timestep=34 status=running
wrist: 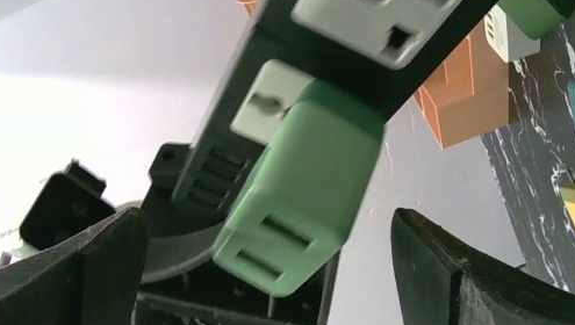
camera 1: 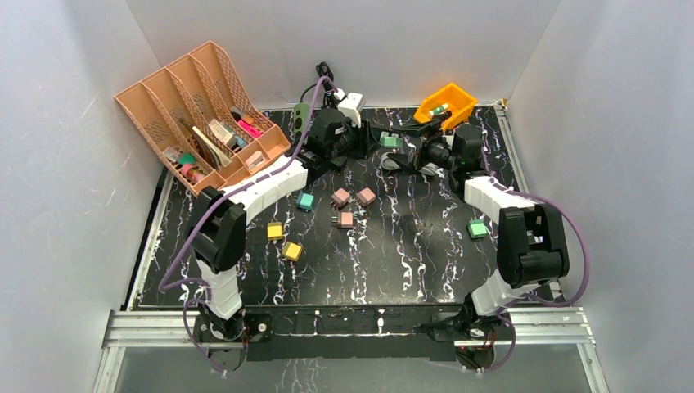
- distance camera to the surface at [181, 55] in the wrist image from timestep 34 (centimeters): 87.5
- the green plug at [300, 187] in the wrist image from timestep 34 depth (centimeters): 11.8
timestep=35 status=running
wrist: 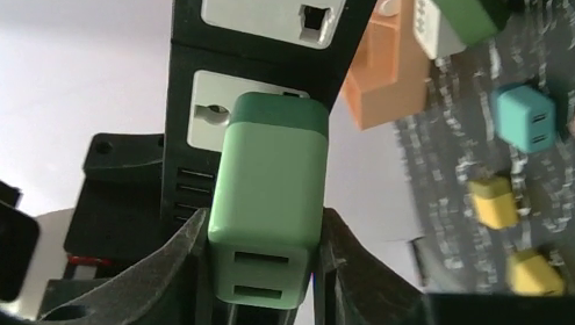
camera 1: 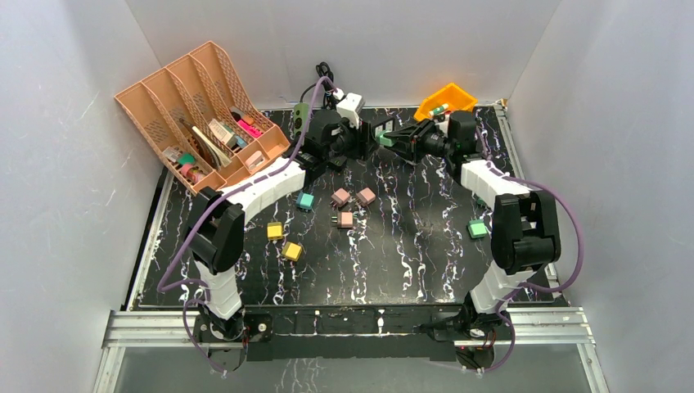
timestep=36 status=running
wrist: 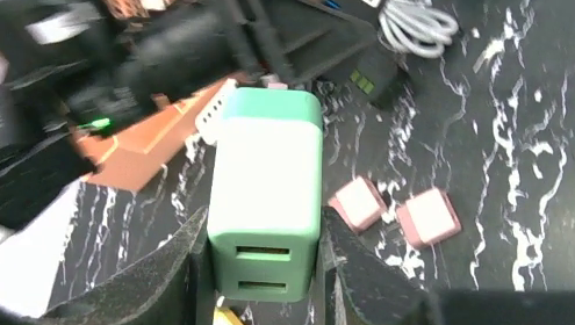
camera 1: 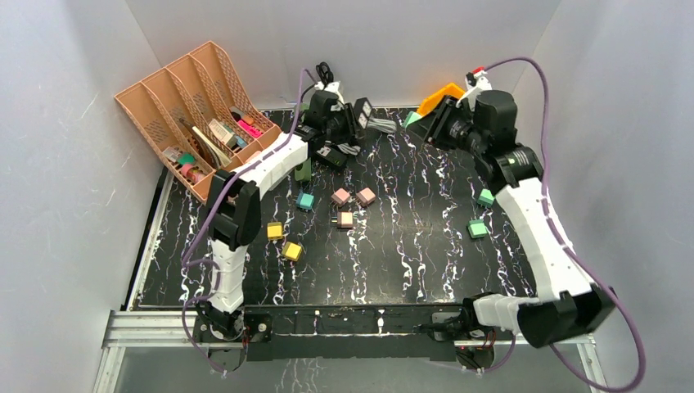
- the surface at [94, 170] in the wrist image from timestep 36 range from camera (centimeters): 31.8
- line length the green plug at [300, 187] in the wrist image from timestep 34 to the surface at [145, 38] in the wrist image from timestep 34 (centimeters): 82.8
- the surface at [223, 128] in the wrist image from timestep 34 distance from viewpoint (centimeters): 16.5
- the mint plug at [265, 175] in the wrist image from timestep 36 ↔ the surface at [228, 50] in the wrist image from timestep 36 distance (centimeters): 21.8
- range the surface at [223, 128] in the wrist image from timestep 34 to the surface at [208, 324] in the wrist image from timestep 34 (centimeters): 15.6
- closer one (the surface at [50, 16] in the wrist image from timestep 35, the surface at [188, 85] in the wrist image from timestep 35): surface at [188, 85] in the wrist image from timestep 35
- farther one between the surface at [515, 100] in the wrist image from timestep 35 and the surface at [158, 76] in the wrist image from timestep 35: surface at [158, 76] in the wrist image from timestep 35
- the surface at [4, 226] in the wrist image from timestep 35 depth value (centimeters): 23.2
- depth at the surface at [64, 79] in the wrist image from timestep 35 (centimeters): 81.5
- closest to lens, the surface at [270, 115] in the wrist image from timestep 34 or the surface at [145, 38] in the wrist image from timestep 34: surface at [270, 115] in the wrist image from timestep 34
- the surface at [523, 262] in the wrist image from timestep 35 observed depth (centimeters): 45.2
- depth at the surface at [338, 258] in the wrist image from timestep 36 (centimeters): 10.0
